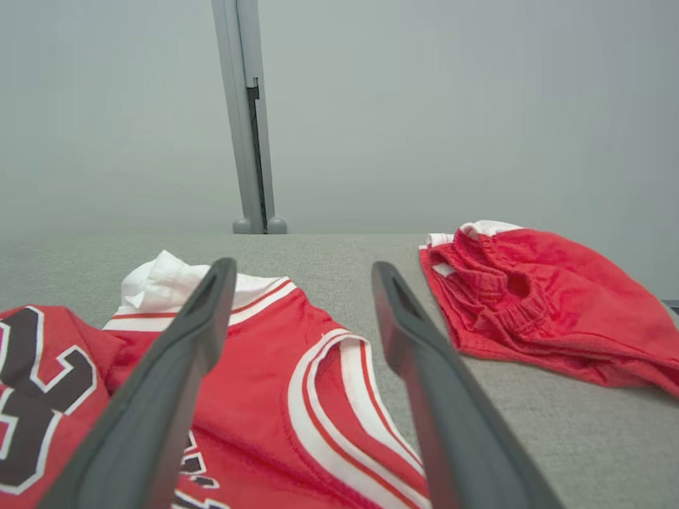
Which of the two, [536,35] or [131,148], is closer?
[536,35]

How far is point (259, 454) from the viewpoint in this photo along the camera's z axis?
162mm

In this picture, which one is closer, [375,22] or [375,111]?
[375,22]

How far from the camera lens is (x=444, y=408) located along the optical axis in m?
0.067

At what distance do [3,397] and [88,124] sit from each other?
0.615m

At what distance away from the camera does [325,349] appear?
0.210 meters

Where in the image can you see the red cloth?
(275, 367)

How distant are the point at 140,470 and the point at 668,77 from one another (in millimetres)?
793

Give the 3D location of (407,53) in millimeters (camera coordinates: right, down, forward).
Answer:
(102, -307, 528)

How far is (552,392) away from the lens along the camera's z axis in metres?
0.220

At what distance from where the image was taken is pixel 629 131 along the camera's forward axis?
59.0cm

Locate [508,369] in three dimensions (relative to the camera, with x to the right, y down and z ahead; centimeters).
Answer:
(10.9, 7.4, 23.3)

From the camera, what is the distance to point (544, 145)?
604mm

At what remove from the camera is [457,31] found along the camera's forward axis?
0.514 m

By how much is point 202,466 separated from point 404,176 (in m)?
0.559

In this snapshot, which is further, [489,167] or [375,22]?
[489,167]

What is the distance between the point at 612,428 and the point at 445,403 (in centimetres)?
20.1

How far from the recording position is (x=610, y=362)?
0.221 metres
